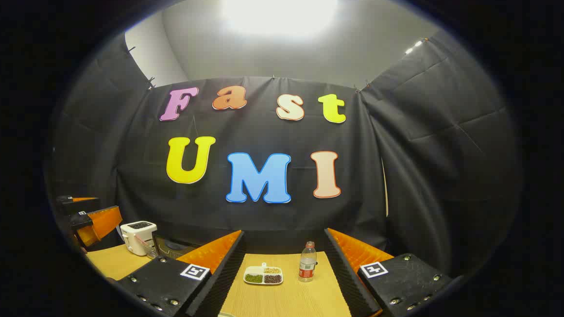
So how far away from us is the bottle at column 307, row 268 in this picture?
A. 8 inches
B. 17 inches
B
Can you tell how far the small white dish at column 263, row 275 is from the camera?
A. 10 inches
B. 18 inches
B
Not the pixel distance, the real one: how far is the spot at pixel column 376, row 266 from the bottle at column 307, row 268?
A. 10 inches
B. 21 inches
B
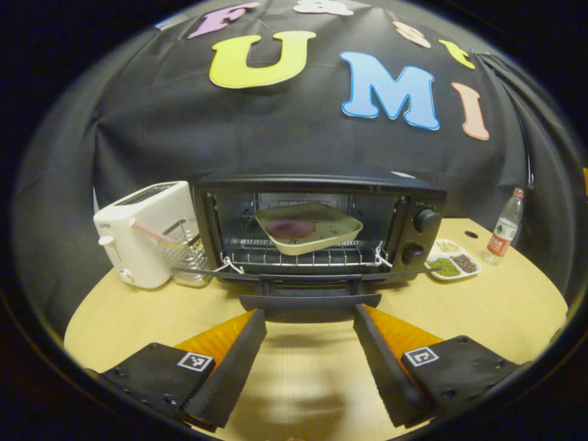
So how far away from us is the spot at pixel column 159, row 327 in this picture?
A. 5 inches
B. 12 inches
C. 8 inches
C
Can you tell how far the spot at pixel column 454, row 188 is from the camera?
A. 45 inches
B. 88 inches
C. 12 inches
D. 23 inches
D
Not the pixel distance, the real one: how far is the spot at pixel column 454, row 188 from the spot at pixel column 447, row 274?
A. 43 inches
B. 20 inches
B
